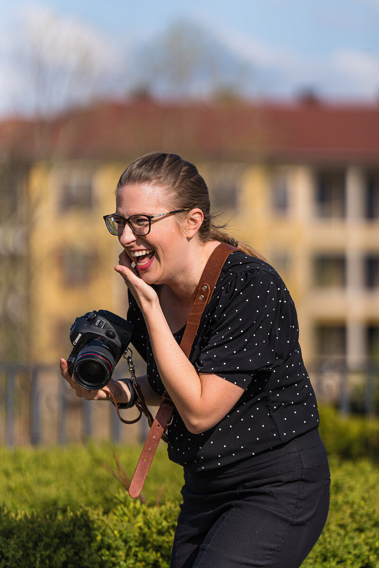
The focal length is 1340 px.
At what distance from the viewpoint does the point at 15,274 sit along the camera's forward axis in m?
26.0

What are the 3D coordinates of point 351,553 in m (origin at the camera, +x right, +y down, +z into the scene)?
(0.72, 1.20, 5.96)

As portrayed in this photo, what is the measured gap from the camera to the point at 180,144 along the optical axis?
32.2 meters

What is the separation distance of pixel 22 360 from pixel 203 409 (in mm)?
21802

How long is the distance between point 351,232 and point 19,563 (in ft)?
180

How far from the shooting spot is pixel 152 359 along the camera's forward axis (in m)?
4.71

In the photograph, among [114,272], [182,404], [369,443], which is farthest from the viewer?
[114,272]

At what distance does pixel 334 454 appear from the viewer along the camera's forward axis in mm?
11664

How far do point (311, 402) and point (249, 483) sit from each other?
379 millimetres

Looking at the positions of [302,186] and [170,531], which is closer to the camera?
[170,531]

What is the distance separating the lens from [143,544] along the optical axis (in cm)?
587

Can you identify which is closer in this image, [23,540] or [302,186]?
[23,540]

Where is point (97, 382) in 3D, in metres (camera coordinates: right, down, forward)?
(-0.30, 0.33, 4.43)

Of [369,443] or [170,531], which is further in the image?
[369,443]

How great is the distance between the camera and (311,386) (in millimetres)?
4570

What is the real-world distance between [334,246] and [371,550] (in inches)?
2114

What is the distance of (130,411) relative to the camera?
87.7 feet

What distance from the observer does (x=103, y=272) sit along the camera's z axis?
3653 cm

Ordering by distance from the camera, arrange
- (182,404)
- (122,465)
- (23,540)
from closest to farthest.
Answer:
(182,404) → (23,540) → (122,465)

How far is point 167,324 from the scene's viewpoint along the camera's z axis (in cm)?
446

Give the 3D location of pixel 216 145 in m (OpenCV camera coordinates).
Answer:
(0.67, -3.47, 33.50)

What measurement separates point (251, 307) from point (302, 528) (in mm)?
733

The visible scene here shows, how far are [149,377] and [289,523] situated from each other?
894 millimetres
